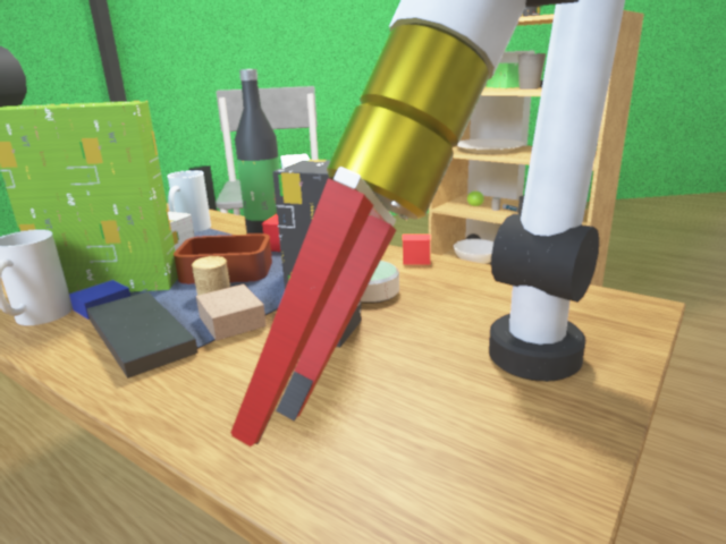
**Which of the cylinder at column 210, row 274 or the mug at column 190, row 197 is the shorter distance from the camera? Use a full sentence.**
Depth-wise, of the cylinder at column 210, row 274 and the mug at column 190, row 197, the nearer is the cylinder.

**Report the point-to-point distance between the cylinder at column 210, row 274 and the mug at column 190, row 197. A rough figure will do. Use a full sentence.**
The distance from the cylinder at column 210, row 274 to the mug at column 190, row 197 is 357 mm.

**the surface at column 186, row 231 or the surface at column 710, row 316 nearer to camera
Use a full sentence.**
In the depth comparison of the surface at column 186, row 231 and the surface at column 710, row 316, the closer one is the surface at column 186, row 231.

